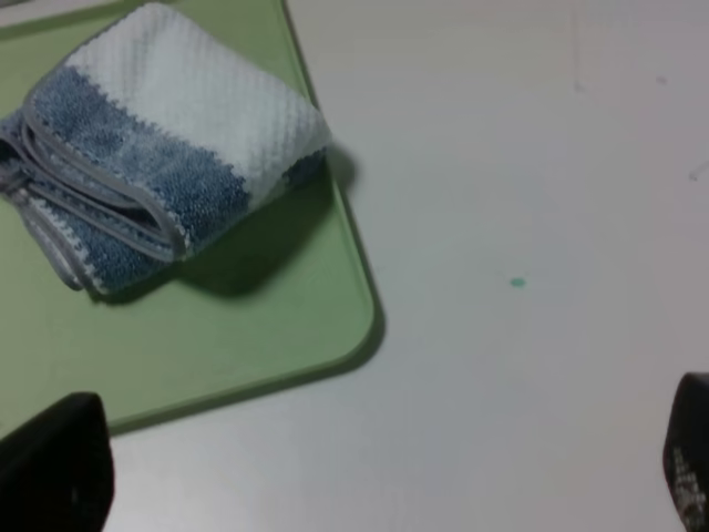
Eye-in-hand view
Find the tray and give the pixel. (245, 321)
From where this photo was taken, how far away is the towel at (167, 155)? 370 millimeters
